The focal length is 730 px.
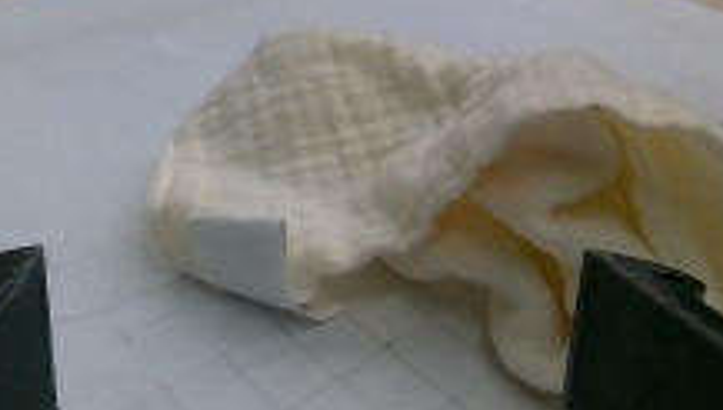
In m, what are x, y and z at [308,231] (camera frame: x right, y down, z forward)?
(-0.016, 0.008, 0.204)

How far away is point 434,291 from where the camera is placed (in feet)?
0.749

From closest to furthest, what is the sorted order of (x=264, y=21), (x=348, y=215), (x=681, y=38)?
1. (x=348, y=215)
2. (x=264, y=21)
3. (x=681, y=38)

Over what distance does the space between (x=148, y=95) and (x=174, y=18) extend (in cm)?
8.6

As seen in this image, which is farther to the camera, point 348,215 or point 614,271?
point 348,215

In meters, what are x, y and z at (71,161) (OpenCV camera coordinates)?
(-0.105, -0.016, 0.251)

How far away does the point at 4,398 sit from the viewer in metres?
0.076

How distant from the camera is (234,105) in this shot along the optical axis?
23.5cm

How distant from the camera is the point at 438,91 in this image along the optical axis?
226mm

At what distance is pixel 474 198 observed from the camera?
0.646ft

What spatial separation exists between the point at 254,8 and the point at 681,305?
1.121 feet

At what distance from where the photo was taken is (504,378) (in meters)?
0.203

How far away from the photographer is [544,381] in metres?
0.196

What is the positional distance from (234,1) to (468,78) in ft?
0.700

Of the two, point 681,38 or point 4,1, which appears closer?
point 4,1

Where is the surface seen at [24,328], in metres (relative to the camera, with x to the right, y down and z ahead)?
(-0.041, 0.015, 0.082)

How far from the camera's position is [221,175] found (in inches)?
8.81

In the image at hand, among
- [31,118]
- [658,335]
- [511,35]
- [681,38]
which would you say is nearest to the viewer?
[658,335]

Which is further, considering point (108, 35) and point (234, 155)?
point (108, 35)

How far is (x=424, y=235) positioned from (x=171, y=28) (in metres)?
0.216

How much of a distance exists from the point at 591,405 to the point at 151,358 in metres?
0.122

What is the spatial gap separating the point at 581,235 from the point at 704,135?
0.112ft

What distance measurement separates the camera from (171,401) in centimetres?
17.4
